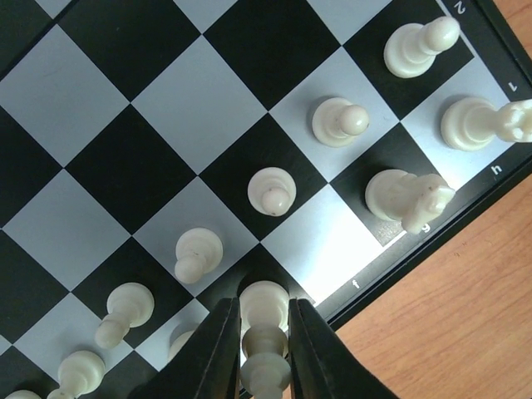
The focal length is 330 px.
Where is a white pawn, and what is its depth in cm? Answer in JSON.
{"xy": [414, 45], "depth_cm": 9.6}
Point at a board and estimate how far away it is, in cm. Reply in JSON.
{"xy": [145, 110], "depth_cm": 10.5}
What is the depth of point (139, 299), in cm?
11.2
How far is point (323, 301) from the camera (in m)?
0.120
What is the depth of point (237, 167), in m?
0.109
